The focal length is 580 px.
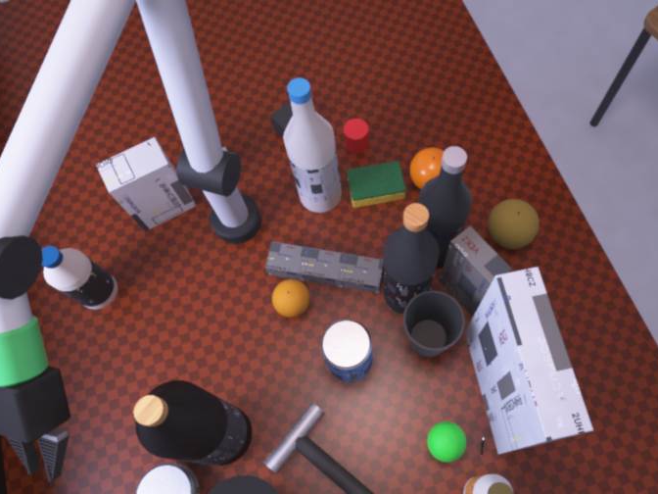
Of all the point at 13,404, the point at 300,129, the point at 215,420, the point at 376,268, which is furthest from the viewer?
the point at 376,268

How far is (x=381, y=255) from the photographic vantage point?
0.993 metres

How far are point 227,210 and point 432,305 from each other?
0.358 m

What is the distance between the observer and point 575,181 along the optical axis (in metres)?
1.776

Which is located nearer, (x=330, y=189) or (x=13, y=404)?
(x=13, y=404)

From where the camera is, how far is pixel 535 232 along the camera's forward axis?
92.7cm

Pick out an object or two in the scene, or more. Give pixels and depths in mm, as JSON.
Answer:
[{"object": "ball", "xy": [446, 441], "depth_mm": 815}, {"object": "box", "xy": [471, 269], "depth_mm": 806}, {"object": "bottle", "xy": [191, 424], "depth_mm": 660}]

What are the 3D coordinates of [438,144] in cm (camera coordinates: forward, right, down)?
(106.8, 20.4, -19.1)

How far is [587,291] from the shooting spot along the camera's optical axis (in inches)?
36.90

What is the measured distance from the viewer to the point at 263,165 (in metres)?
1.081

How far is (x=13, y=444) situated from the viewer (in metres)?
0.671

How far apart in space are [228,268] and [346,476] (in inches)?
15.51

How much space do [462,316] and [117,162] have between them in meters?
0.583

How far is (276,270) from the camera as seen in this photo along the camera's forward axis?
96.2cm

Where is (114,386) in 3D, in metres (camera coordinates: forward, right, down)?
(0.946, -0.340, 0.221)

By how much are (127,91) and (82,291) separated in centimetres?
44.7

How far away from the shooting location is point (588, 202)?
68.72 inches

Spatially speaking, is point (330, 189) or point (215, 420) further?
point (330, 189)
